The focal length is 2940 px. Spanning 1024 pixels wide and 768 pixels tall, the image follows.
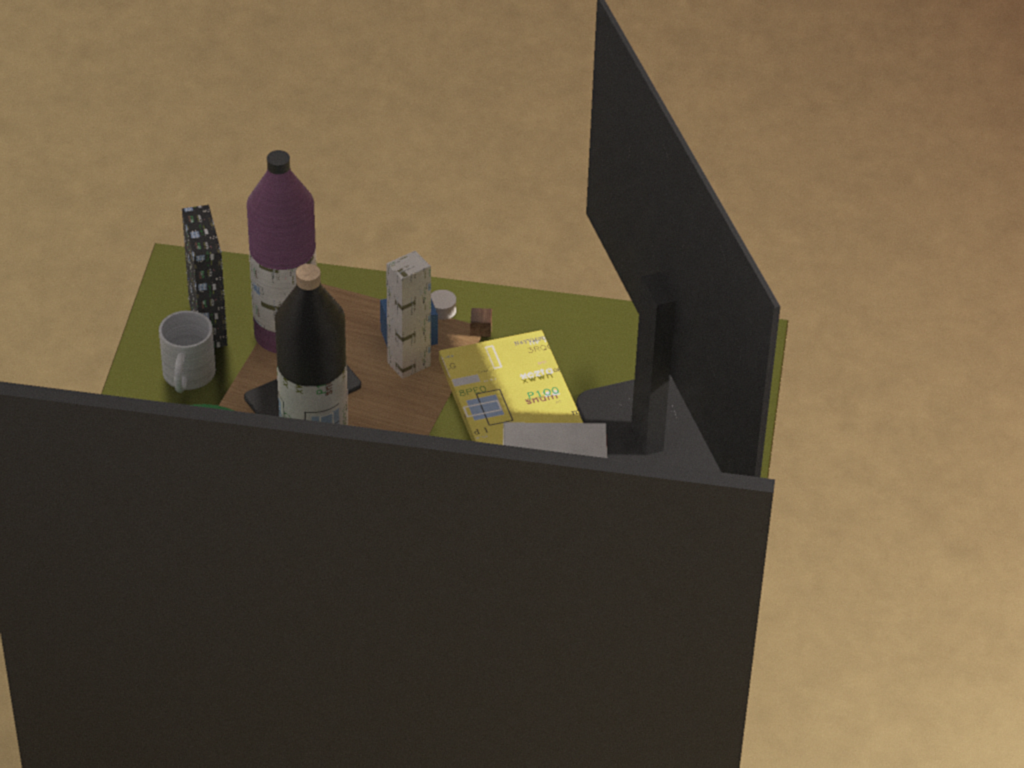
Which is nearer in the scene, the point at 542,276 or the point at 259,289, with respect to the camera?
the point at 259,289

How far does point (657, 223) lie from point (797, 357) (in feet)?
4.814

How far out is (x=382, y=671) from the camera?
3.521 metres

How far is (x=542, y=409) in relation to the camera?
3.875 meters

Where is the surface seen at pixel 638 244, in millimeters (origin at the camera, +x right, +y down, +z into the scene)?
(161, -178, 3753)

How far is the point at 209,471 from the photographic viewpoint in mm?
3316

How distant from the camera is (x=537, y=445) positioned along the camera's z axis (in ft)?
12.250

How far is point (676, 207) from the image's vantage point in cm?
356.9

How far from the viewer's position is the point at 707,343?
140.41 inches

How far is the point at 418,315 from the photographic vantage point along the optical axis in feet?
12.699

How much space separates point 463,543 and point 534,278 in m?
1.911

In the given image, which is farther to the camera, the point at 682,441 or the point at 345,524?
the point at 682,441

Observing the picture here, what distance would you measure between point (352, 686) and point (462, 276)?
1.752m

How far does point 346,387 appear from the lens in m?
3.758

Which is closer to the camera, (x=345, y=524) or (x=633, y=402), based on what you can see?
(x=345, y=524)

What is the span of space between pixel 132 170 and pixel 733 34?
120.3cm

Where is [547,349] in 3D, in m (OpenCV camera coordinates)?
(0.048, -0.046, 3.955)
